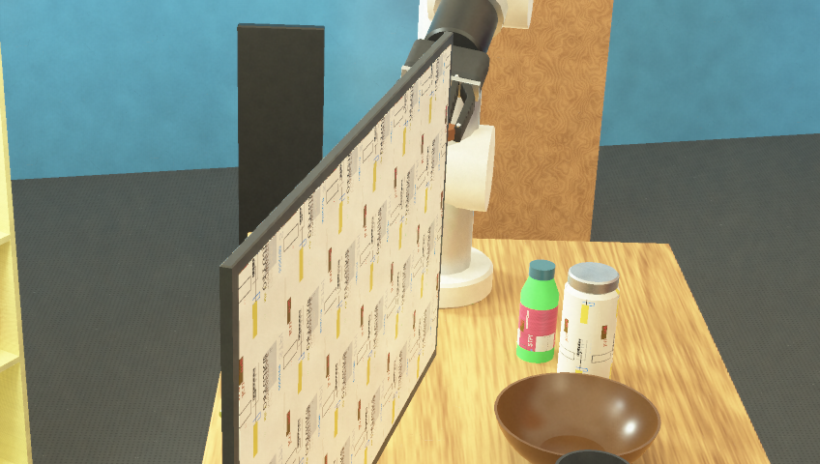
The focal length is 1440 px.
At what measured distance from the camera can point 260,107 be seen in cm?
382.5

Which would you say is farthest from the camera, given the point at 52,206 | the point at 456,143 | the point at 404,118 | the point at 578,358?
the point at 52,206

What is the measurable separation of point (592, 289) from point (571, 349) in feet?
0.26

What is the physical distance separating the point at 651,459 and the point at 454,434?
206mm

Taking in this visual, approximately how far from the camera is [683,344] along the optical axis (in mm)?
1730

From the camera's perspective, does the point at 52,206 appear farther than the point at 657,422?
Yes

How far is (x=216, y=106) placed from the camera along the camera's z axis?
184.59 inches

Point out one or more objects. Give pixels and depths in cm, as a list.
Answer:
- bottle (538, 313): 164.7 cm

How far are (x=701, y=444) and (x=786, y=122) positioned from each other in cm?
396.4

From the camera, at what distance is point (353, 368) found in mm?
1140

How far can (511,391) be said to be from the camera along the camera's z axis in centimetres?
151.4

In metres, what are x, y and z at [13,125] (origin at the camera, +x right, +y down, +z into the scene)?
(-1.253, -0.337, 4.537)

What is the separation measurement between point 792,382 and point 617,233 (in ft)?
3.13

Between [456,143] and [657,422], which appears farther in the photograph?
[456,143]

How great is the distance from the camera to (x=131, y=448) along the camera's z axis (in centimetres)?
318.8

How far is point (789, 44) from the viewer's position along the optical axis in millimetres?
5160

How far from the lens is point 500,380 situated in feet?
5.36

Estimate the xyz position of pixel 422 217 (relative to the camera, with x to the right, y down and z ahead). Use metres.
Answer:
(0.011, -0.013, 1.302)
